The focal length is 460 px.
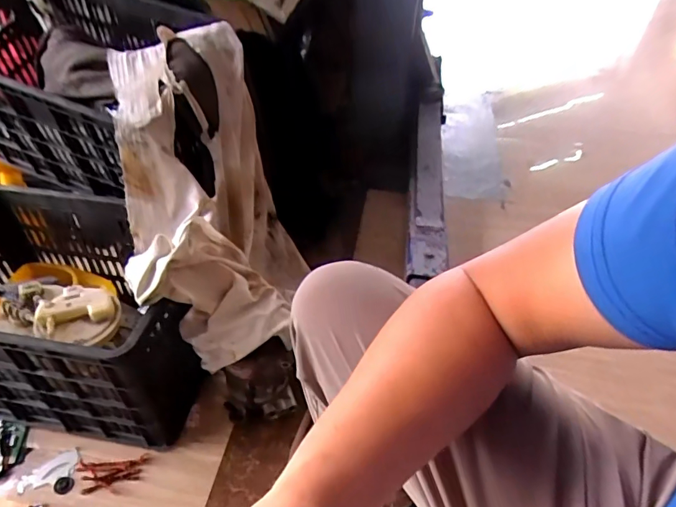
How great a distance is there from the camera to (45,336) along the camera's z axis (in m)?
0.63

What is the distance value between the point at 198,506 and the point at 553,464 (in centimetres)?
57.0

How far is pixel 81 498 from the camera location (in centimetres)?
69.9

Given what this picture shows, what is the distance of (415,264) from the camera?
102.5cm

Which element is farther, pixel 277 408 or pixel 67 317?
pixel 277 408

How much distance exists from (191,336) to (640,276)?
2.101 feet

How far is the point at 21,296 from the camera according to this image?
2.325 feet

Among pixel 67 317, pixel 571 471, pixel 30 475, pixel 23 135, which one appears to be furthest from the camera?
pixel 23 135

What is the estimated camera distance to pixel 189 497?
70.9 cm

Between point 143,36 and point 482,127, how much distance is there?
5.179ft

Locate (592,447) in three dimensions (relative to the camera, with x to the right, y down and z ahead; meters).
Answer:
(0.213, 0.165, 0.387)

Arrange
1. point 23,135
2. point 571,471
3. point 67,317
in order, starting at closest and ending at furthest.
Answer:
point 571,471 → point 67,317 → point 23,135

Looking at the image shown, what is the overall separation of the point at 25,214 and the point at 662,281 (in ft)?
3.40

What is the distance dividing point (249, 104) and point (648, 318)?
0.87 meters

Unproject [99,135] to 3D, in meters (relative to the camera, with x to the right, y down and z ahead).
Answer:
(-0.426, -0.207, 0.823)

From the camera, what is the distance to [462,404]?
1.064ft

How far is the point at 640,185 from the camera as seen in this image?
0.26 m

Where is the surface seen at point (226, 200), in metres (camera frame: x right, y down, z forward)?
(-0.219, -0.100, 0.900)

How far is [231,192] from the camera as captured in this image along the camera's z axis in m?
0.92

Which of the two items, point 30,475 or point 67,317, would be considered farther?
point 30,475

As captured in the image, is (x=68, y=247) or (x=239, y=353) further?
(x=68, y=247)

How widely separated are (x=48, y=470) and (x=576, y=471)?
2.630 feet

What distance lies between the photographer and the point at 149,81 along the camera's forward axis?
0.81 metres
